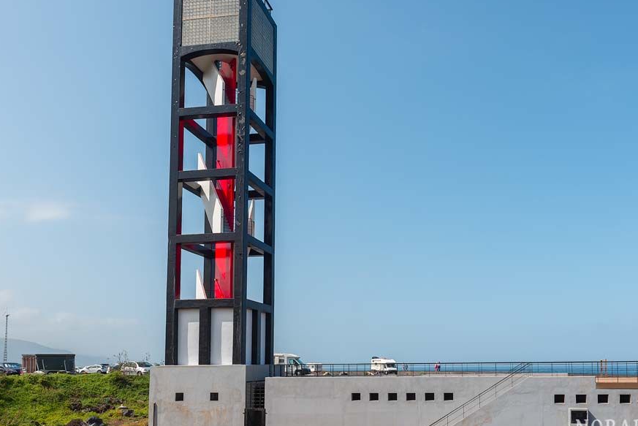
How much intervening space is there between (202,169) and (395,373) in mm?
17477

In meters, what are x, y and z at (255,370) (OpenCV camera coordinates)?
(-3.52, 8.72, 43.27)

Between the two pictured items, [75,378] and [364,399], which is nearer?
[364,399]

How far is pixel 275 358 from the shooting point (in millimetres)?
62320

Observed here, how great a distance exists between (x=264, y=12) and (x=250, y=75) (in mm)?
5559

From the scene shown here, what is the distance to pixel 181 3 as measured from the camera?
46.2 m

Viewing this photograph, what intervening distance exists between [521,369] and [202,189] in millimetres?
20359

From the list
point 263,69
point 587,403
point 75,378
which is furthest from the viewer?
point 75,378

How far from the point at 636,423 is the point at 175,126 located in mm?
29188

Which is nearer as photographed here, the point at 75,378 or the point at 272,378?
the point at 272,378

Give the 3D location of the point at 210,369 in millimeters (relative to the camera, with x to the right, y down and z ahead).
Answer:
(-5737, 8288, 41488)

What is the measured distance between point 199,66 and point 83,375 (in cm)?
3513

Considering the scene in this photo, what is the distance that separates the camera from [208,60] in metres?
46.5

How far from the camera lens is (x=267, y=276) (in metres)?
48.4

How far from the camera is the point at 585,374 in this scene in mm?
41015

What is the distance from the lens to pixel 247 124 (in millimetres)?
44600

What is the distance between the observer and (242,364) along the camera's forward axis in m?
41.8

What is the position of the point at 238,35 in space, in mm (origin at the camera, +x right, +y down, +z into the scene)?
(-4652, -10273, 44977)

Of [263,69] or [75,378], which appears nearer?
[263,69]

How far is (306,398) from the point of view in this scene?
41.2 metres

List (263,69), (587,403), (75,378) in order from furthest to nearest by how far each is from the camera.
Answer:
1. (75,378)
2. (263,69)
3. (587,403)

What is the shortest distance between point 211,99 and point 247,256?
33.9 feet

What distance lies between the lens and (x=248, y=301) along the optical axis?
43860 millimetres
